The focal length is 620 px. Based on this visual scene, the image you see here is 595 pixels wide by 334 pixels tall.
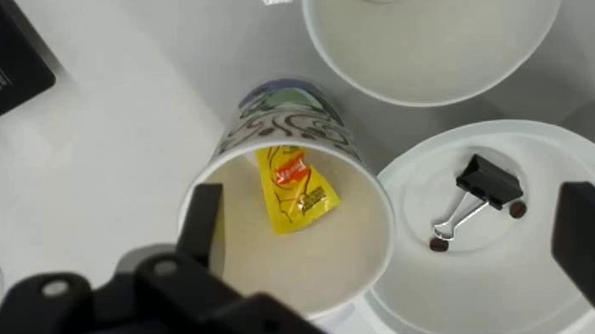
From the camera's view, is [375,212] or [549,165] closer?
[375,212]

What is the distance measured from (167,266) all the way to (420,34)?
19.3 centimetres

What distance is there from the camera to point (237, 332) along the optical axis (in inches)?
3.57

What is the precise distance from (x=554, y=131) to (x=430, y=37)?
7.8cm

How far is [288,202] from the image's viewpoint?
31.3 cm

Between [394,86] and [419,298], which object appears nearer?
[394,86]

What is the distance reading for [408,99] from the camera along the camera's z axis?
0.739ft

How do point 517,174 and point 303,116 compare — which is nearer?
point 303,116

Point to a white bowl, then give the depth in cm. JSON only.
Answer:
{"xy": [475, 301], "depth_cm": 38.0}

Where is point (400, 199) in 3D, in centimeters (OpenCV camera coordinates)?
(6.0, 1.9, 36.8)

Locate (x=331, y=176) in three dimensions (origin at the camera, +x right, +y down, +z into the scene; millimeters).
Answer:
(17, 5, 310)

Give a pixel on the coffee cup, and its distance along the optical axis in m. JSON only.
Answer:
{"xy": [315, 265], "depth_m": 0.285}

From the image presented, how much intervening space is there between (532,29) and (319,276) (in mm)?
135

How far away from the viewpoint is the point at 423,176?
1.184ft

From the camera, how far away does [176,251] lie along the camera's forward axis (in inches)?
4.69

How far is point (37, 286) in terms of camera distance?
0.348 ft

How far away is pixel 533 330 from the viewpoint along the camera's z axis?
0.360 metres

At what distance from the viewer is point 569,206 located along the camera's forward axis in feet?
0.509

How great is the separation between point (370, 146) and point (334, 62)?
0.143 m

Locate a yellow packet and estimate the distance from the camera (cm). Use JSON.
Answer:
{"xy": [294, 192], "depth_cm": 31.3}
